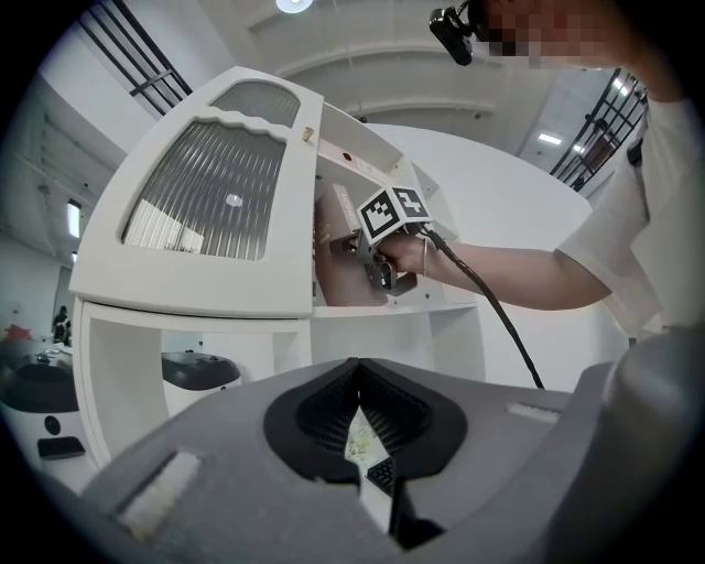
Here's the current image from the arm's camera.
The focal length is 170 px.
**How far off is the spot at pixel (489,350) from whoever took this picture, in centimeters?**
53.9 cm.

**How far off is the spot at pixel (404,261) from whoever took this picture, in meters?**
0.258 m.

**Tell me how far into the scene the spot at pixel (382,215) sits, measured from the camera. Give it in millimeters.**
220 mm.

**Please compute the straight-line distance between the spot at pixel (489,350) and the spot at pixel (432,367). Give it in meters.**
0.287 m.

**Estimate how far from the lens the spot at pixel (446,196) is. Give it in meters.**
0.814 m.

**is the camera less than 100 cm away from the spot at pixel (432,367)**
Yep.

